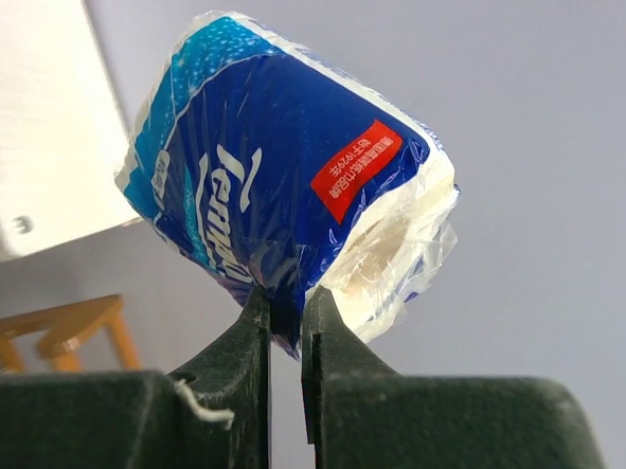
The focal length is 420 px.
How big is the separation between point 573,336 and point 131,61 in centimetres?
55.6

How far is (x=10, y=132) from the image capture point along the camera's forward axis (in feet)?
0.95

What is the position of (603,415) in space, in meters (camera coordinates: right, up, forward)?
(0.329, -0.206, 0.468)

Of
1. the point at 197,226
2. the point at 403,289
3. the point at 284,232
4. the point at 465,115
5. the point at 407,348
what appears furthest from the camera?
the point at 407,348

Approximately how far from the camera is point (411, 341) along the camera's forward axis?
468mm

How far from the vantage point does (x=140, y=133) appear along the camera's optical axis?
14.8 centimetres

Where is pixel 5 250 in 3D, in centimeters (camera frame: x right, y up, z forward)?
(-20.3, -1.0, 27.1)

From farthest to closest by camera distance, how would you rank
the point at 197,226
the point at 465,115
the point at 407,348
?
the point at 407,348, the point at 465,115, the point at 197,226

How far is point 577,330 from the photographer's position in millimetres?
447

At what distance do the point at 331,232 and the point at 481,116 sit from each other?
1.158 feet

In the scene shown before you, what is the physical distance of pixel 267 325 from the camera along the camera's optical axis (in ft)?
0.34

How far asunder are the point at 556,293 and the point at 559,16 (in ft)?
0.89

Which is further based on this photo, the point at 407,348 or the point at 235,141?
the point at 407,348

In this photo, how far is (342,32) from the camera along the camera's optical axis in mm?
403

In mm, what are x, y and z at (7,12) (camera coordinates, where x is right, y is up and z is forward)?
(-233, 170, 315)

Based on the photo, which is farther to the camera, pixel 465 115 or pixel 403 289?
pixel 465 115

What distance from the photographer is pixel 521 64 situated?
15.41 inches

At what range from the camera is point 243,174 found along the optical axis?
126 mm

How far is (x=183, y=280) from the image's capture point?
483mm

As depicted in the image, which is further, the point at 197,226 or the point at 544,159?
the point at 544,159

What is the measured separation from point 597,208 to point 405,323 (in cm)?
22.7

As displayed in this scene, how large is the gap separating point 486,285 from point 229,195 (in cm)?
38.7

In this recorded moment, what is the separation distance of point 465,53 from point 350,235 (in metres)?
0.35
